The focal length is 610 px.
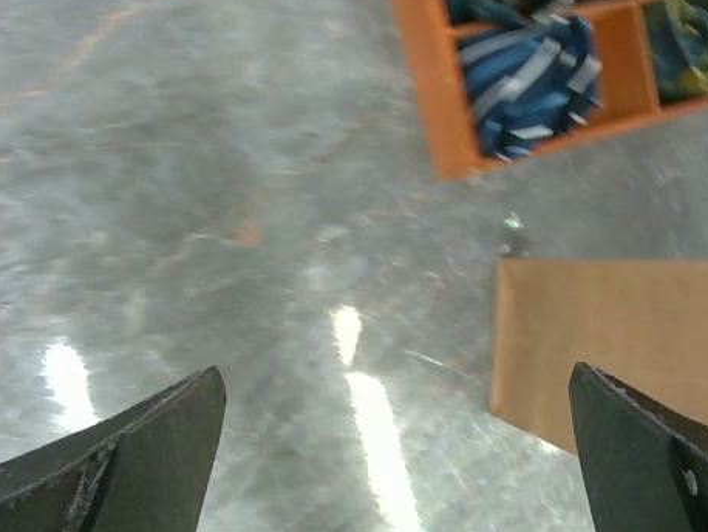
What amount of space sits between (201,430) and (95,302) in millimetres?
251

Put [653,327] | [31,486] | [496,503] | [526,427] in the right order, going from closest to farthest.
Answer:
[31,486], [653,327], [526,427], [496,503]

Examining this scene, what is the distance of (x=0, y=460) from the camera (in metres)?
0.339

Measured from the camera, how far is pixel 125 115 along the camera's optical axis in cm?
36.5

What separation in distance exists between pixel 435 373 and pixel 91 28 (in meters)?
0.304

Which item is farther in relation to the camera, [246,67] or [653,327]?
[246,67]

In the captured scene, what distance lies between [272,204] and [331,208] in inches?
1.54

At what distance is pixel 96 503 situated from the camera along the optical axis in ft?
0.292

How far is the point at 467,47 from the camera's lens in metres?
0.389

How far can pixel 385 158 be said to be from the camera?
423mm

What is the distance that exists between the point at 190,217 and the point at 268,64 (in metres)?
0.109

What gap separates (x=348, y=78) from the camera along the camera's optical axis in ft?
1.356

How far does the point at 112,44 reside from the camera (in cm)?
36.3

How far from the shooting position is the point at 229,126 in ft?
1.265

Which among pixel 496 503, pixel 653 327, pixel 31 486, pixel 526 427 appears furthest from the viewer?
pixel 496 503

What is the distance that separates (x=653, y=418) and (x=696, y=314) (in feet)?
0.749

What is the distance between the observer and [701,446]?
0.287ft

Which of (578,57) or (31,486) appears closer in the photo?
(31,486)

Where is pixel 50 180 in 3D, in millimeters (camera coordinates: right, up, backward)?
(-167, 47, -350)

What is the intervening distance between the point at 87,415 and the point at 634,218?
44.0cm

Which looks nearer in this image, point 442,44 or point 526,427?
point 442,44

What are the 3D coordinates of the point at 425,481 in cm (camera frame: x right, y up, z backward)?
(5.2, -15.7, -43.1)

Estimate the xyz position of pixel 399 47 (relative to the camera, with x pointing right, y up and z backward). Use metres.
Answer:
(0.032, 0.151, -0.427)
